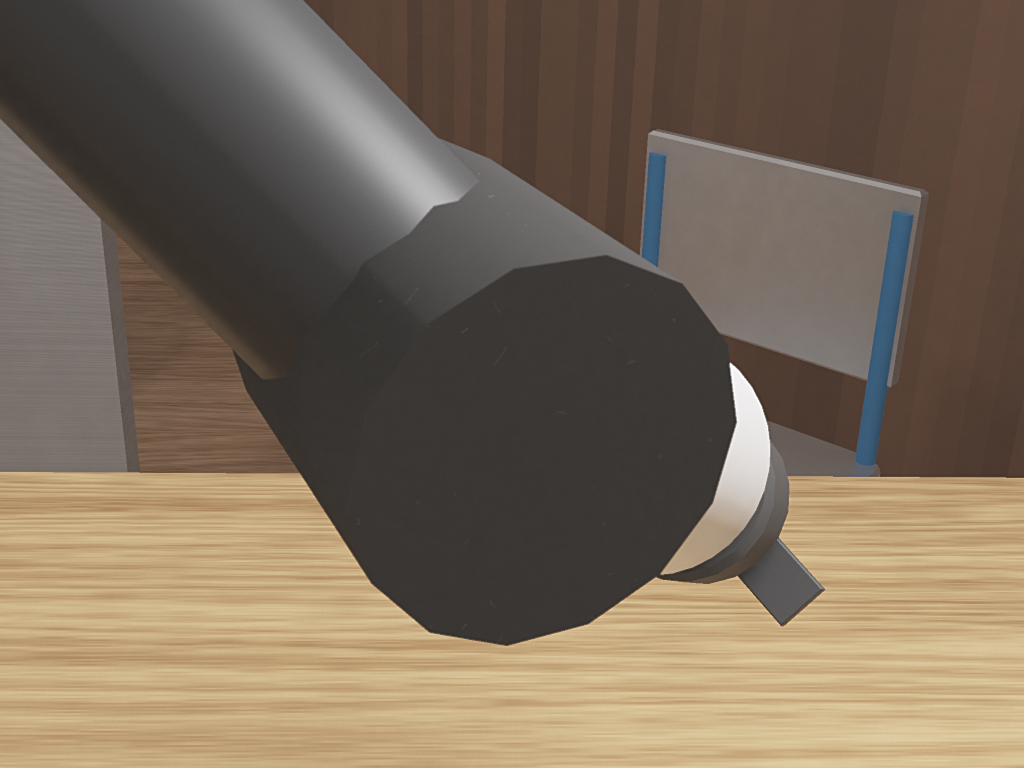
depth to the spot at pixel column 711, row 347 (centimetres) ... 24.5
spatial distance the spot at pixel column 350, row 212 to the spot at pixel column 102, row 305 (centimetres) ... 173.8
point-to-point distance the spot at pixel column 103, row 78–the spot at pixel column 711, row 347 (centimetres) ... 11.8
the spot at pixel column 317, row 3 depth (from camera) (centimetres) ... 343.4
